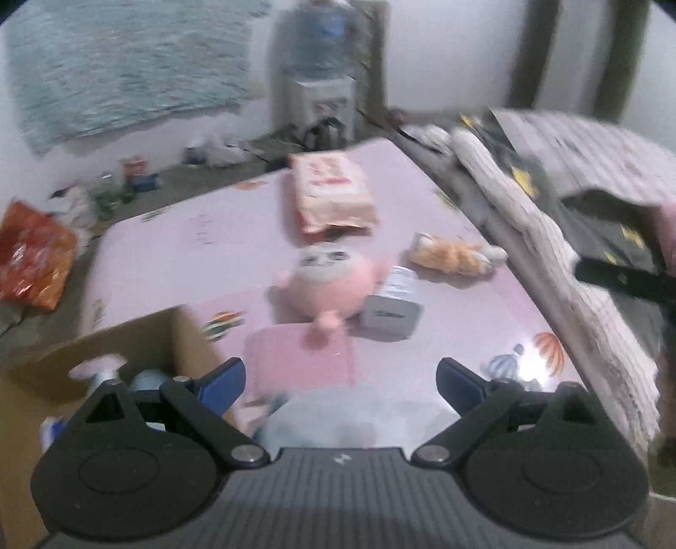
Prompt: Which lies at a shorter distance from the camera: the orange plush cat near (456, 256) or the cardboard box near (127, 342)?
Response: cardboard box

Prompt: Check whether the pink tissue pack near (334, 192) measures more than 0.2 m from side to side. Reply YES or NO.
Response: NO

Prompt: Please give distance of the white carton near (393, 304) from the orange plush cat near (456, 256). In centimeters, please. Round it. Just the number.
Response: 12

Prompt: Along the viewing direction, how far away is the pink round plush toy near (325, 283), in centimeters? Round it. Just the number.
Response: 32

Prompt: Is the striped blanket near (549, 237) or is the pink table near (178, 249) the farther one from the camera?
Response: pink table

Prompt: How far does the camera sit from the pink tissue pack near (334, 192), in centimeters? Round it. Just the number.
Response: 44

